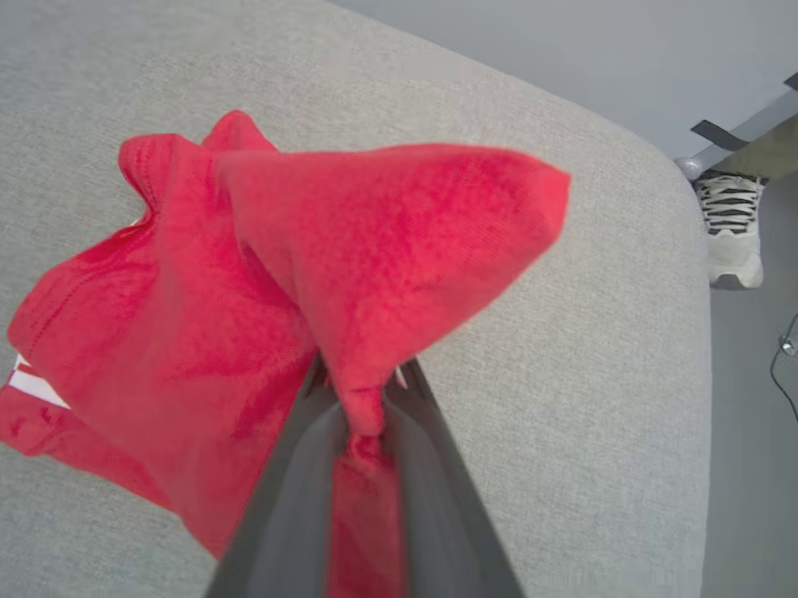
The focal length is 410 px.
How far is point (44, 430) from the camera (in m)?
0.180
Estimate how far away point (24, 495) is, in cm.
18.9
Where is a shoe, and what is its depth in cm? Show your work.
Position in the image: (729, 192)
Edge pixels: (725, 288), (730, 173)
Size in pixels = sqrt((730 - 725)**2 + (288 - 173)**2) = 115 px
True size ~ 18.5 cm
Distance = focal length * true size / size in pixels = 410 * 18.5 / 115 = 66.0 cm
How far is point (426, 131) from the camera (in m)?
0.291
